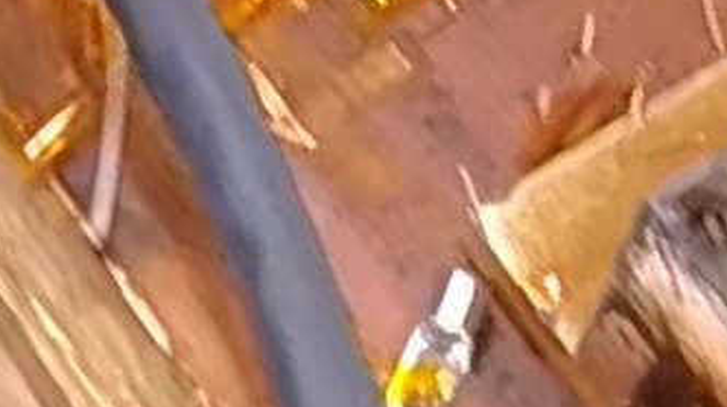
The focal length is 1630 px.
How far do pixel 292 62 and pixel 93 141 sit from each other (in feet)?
0.151

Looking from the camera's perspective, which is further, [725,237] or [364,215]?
[364,215]

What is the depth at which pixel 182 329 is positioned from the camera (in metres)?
0.324

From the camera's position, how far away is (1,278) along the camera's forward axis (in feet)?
1.056

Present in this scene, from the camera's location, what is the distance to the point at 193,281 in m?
0.327

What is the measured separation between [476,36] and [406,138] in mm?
29

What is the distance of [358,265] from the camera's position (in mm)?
332

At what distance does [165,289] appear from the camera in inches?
12.84

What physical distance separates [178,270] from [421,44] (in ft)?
0.236

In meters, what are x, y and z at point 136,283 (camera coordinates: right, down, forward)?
(-0.045, 0.016, 0.326)

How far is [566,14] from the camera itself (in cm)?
35.5

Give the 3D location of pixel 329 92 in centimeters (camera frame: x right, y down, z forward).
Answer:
(-0.7, -2.3, 34.4)

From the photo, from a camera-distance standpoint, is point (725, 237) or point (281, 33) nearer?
point (725, 237)

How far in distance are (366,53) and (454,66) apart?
0.062 ft

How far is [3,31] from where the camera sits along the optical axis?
342mm

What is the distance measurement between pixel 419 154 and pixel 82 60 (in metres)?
0.074

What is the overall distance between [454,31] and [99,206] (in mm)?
85

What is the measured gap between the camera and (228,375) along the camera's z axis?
32.1 centimetres

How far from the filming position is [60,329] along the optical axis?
320mm

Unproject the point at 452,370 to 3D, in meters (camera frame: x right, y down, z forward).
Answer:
(0.017, 0.032, 0.319)
